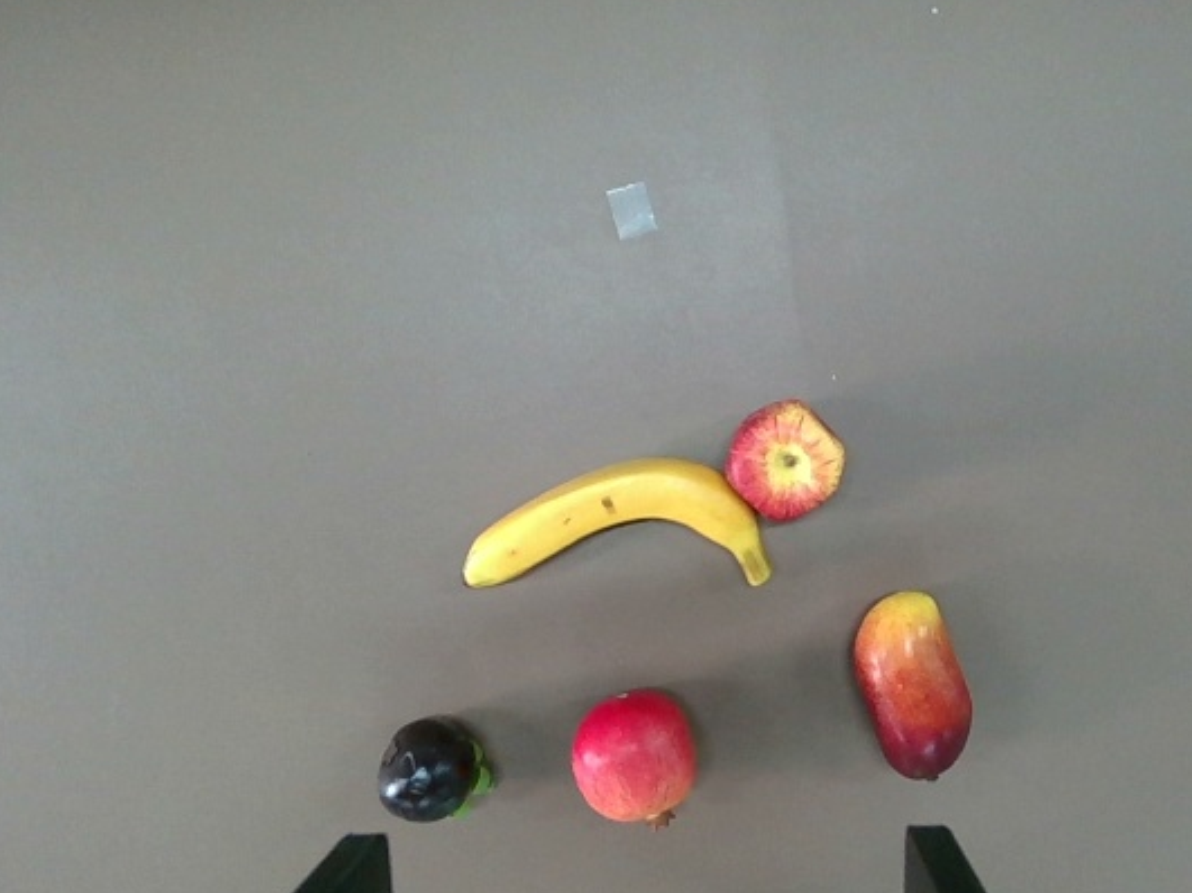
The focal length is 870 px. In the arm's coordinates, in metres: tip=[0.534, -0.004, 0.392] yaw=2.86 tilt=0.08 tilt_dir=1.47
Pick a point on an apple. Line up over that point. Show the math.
Apple: pixel (784, 458)
Going straight down, the gripper lands at: (683, 520)
Offset right in the picture ≈ 0.059 m
Offset up in the picture ≈ 0.039 m
Picture right, in the arm's axes = (cos(yaw), sin(yaw)) = (cos(2.86), sin(2.86)) = (-0.961, 0.278)
Picture up, in the arm's axes = (-sin(yaw), cos(yaw)) = (-0.278, -0.961)
Move = offset right * picture right + offset up * picture up = 0.059 * (-0.961, 0.278) + 0.039 * (-0.278, -0.961) = (-0.068, -0.021) m
New position = tip + move = (0.534, -0.004) + (-0.068, -0.021) = (0.466, -0.025) m
Length of the move = sqrt((-0.068)^2 + (-0.021)^2) = 0.071 m
Lined up before the move (within 0.02 m)? 0.071 >= 0.02, so no
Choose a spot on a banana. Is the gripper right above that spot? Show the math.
Banana: pixel (649, 488)
Going straight down, the gripper lands at: (683, 520)
Offset right in the picture ≈ -0.019 m
Offset up in the picture ≈ 0.020 m
Picture right, in the arm's axes = (cos(yaw), sin(yaw)) = (cos(2.86), sin(2.86)) = (-0.961, 0.278)
Picture up, in the arm's axes = (-sin(yaw), cos(yaw)) = (-0.278, -0.961)
Move = offset right * picture right + offset up * picture up = -0.019 * (-0.961, 0.278) + 0.020 * (-0.278, -0.961) = (0.013, -0.025) m
New position = tip + move = (0.534, -0.004) + (0.013, -0.025) = (0.547, -0.029) m
Length of the move = sqrt(0.013^2 + (-0.025)^2) = 0.028 m
Lined up (within 0.02 m)? 0.028 >= 0.02, so no
